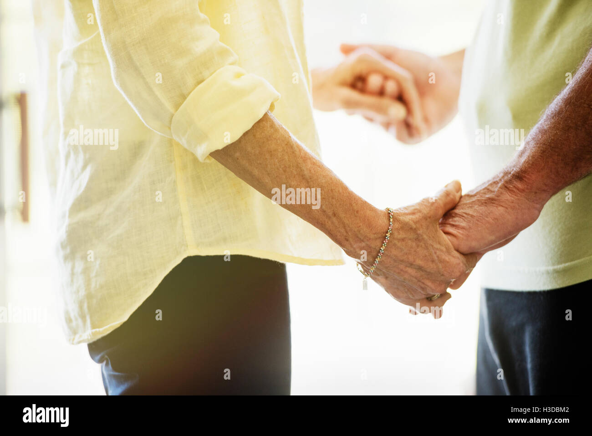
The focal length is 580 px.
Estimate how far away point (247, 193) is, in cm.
64.4
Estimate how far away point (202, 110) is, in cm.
55.9
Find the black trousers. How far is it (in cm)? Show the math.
Pixel: (203, 333)
Edges: (102, 365), (289, 305)
Apparent size = √((289 − 102)² + (365 − 305)²) = 196 px
True size ≈ 22.0 cm
Distance = focal length × true size ÷ apparent size = 580 × 22.0 ÷ 196 = 65.1 cm
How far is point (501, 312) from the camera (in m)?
0.870
